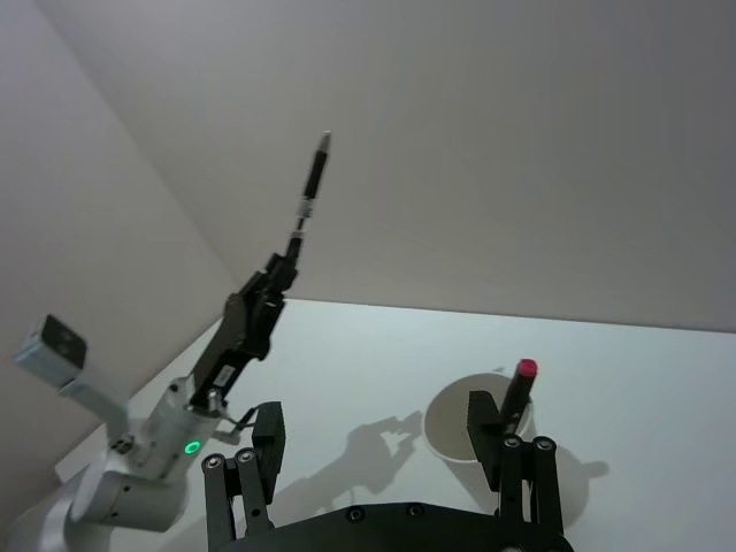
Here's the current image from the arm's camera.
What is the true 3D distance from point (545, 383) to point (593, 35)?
0.340 meters
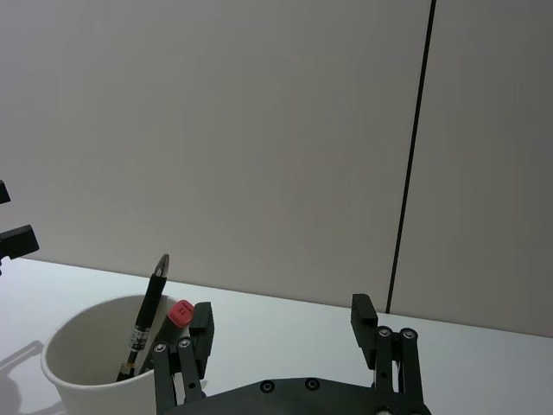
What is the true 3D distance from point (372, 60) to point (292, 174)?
0.141 meters
